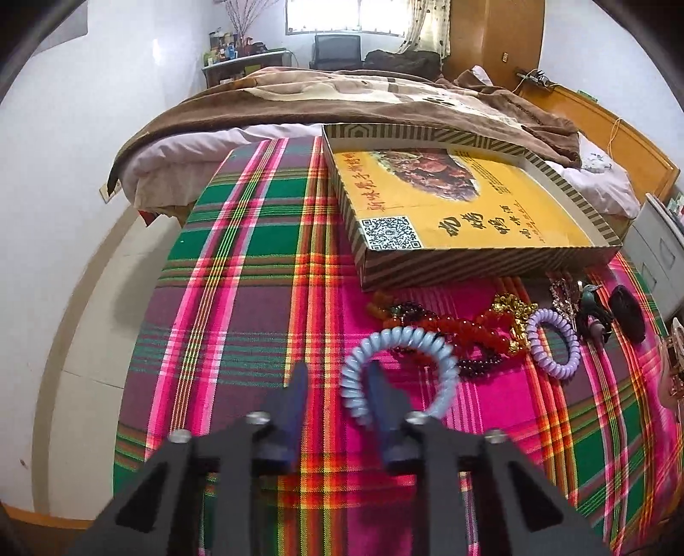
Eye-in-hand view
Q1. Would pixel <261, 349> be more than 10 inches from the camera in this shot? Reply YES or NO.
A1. NO

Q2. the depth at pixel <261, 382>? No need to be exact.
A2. Maybe 0.13 meters.

